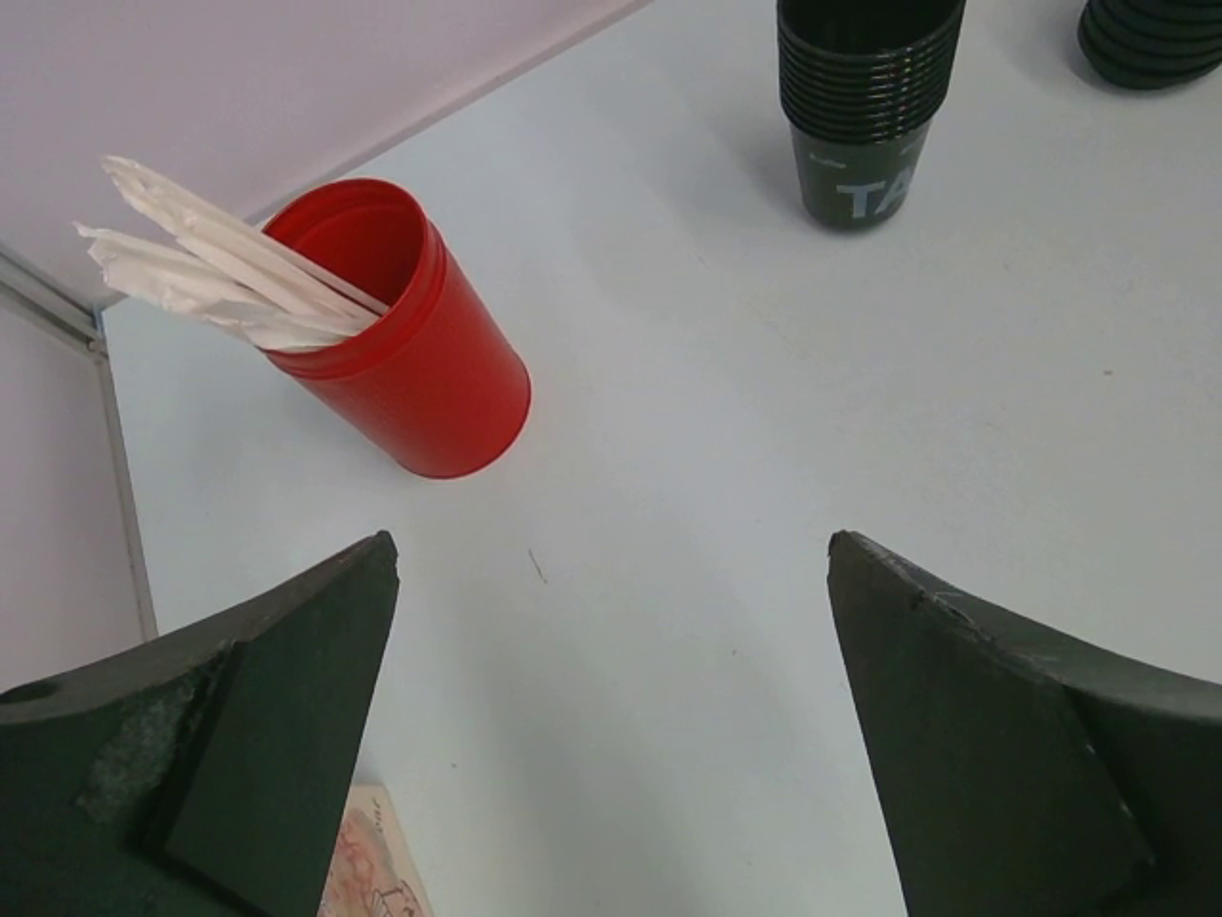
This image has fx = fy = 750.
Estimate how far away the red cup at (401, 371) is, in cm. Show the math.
Actual span ≈ 17.8 cm
Edges: (294, 203), (466, 472)
Span in pixels = √((466 − 294)² + (472 − 203)²) = 319 px
Distance = focal length × actual span ÷ span in pixels = 750 × 17.8 ÷ 319 = 41.8 cm
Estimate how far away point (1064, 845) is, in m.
0.072
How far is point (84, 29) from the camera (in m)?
0.485
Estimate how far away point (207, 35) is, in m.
0.517
